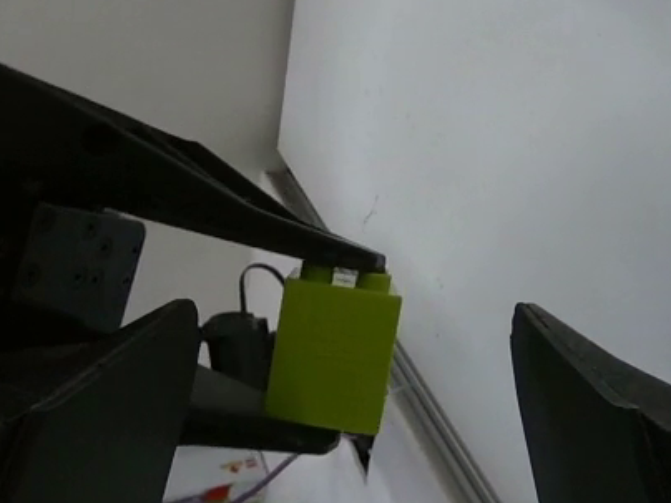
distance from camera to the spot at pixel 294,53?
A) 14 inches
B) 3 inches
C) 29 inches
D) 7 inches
C) 29 inches
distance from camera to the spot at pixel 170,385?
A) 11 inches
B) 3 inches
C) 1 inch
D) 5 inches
D) 5 inches
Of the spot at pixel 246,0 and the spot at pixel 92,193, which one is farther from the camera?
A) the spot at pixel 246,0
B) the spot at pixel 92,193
A) the spot at pixel 246,0
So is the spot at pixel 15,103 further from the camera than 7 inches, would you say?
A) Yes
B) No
B) No
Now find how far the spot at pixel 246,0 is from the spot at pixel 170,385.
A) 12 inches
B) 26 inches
B) 26 inches
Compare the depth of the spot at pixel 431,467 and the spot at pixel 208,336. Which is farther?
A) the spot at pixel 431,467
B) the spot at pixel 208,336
B) the spot at pixel 208,336
